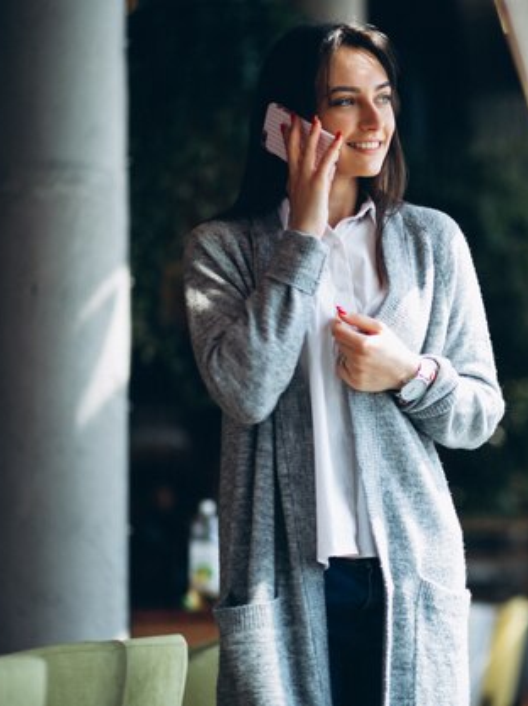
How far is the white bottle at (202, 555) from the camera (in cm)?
474.2
